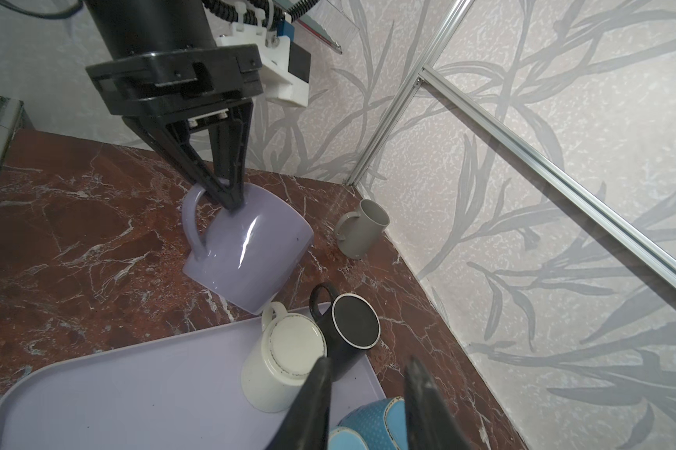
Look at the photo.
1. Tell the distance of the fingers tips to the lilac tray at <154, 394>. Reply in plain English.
Straight-line range from the fingertips to the lilac tray at <154, 394>: 0.313 m.
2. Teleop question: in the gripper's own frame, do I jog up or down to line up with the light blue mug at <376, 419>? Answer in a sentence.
For pointing at the light blue mug at <376, 419>, the required vertical shift in the gripper frame is down.
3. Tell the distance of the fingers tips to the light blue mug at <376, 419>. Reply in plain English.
Straight-line range from the fingertips to the light blue mug at <376, 419>: 0.256 m.
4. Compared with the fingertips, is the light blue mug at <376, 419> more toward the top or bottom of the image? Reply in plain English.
The light blue mug at <376, 419> is closer to the bottom edge than the fingertips.
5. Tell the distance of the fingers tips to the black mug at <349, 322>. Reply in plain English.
Straight-line range from the fingertips to the black mug at <349, 322>: 0.282 m.
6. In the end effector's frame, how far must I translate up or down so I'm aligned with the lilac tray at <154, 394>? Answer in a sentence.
The up/down offset of the lilac tray at <154, 394> from the tool axis, in the gripper's own frame, is 0.193 m down.
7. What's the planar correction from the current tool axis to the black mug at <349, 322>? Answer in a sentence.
To center the black mug at <349, 322> on the tool axis, the gripper moves 0.018 m left and 0.196 m down.
